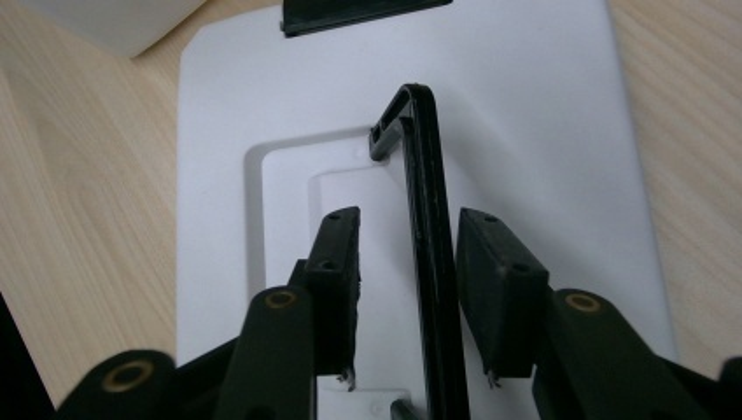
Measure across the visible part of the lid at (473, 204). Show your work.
Actual span: about 17.5 cm
Edges: (178, 213), (647, 199)
Span in the image = sqrt((647 - 178)^2 + (213 - 199)^2) = 469 px
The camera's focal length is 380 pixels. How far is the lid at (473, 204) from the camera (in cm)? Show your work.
Depth = focal length * actual span / span in the image = 380 * 17.5 / 469 = 14.2 cm
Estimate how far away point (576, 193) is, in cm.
13.0
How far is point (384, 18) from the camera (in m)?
0.15
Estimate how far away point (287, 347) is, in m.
0.06
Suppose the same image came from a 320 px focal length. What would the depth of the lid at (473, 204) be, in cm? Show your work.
Depth = focal length * actual span / span in the image = 320 * 17.5 / 469 = 11.9 cm
